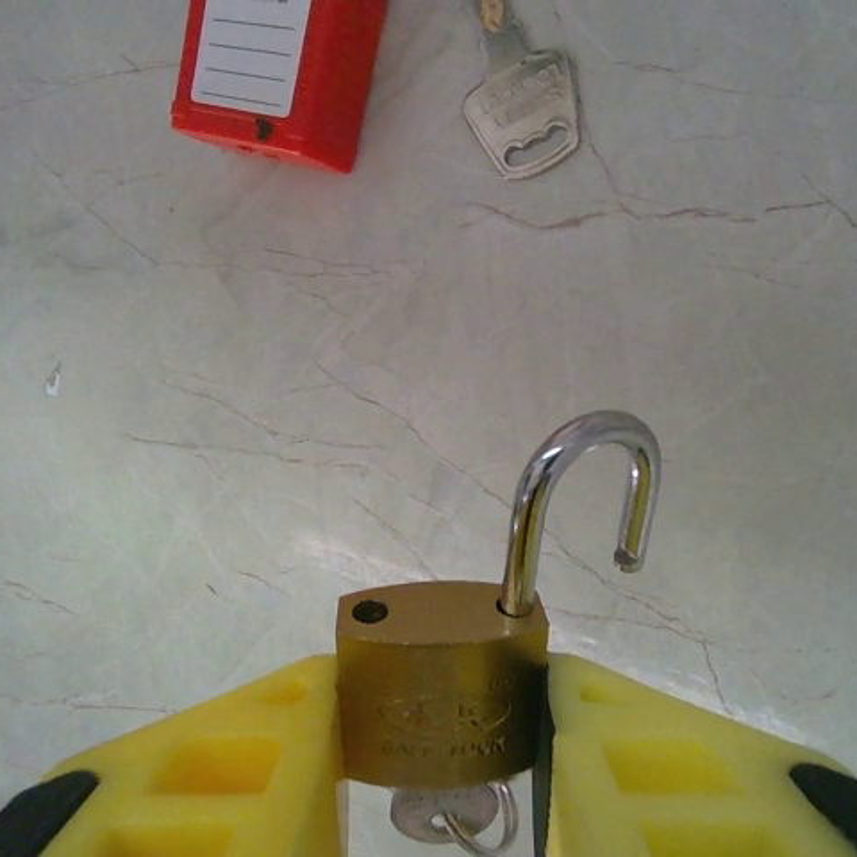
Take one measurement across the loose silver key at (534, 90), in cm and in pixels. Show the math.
Real span ~ 2.2 cm
Edges: (472, 90), (577, 90)
Apparent span = 577 - 472 = 105 px
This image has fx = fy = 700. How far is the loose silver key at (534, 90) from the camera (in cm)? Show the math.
Depth = focal length * real span / apparent span = 700 * 2.2 / 105 = 14.7 cm
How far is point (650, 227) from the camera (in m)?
0.14
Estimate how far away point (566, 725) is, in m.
0.07
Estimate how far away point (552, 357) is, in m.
0.15
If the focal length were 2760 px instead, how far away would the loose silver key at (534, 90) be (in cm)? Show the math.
Depth = focal length * real span / apparent span = 2760 * 2.2 / 105 = 57.8 cm
